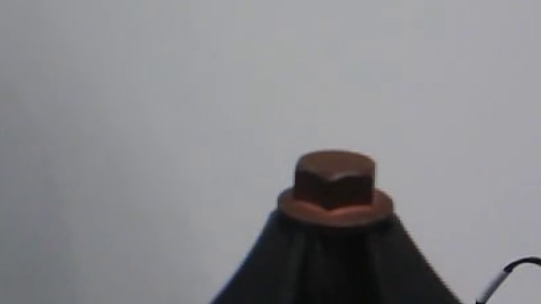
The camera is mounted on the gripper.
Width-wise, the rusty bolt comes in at 1.4 cm.
